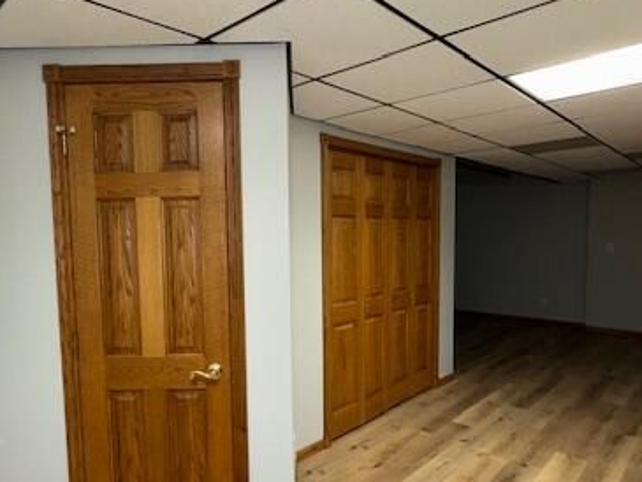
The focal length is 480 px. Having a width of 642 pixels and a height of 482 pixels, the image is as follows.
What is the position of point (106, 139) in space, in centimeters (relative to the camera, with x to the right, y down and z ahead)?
(-89, -41, 194)

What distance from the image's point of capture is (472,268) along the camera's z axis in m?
8.90

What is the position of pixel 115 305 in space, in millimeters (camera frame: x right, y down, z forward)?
(-880, 278, 1954)

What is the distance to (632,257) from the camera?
718 cm

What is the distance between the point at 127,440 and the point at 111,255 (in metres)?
0.81

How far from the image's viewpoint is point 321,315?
3.39m

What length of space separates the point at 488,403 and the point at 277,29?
380cm

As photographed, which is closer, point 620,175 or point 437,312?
point 437,312

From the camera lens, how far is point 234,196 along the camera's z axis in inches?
77.3

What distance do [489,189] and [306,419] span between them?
6.51 m

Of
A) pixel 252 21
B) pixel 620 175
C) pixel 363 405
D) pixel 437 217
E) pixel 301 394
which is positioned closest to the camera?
pixel 252 21

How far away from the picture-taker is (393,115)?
315 centimetres

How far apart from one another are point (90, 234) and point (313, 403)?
2.07 meters

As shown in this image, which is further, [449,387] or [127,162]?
[449,387]

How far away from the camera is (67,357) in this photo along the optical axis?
193 cm

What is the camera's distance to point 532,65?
7.46 feet

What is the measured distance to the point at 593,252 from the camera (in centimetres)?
752

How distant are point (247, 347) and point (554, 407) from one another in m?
3.48

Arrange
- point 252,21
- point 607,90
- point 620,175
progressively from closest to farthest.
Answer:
point 252,21
point 607,90
point 620,175

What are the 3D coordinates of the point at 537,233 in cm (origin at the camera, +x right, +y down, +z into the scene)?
(355, -9, 817)

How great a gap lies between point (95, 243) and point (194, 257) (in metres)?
0.41

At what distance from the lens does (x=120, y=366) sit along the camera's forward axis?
76.7 inches

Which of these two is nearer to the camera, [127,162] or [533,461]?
[127,162]
